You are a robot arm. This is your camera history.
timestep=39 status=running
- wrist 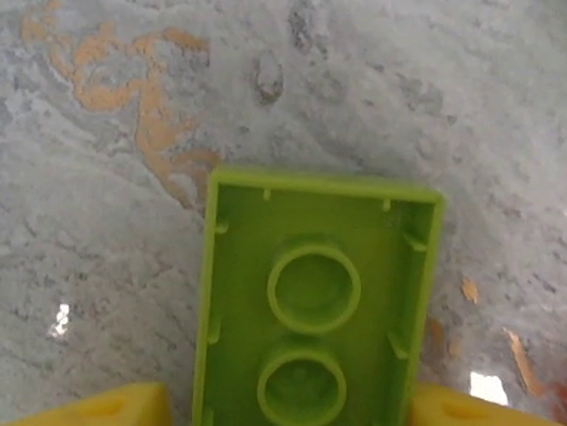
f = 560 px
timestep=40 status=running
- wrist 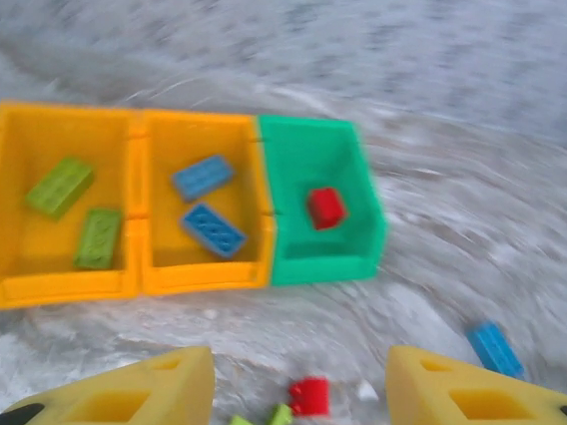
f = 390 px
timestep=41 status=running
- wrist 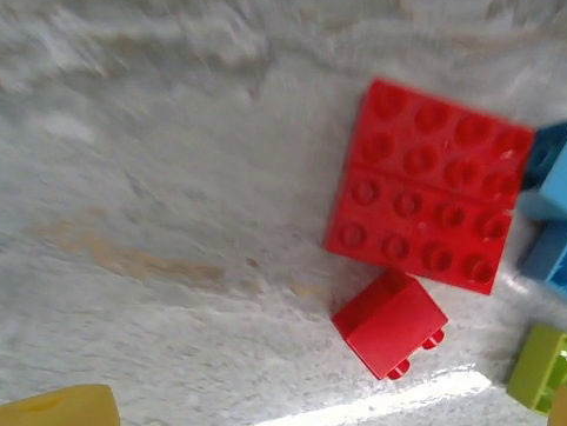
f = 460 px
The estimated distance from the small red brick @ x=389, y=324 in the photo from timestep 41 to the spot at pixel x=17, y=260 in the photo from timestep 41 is 13.5cm.
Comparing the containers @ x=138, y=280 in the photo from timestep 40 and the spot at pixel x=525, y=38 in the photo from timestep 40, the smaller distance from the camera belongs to the containers @ x=138, y=280 in the photo from timestep 40.
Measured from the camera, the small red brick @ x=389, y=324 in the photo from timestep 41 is 14.9cm away.
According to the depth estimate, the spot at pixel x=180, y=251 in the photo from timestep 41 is 17.7cm from the camera.
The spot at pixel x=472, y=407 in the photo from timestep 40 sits 6.9cm from the camera.
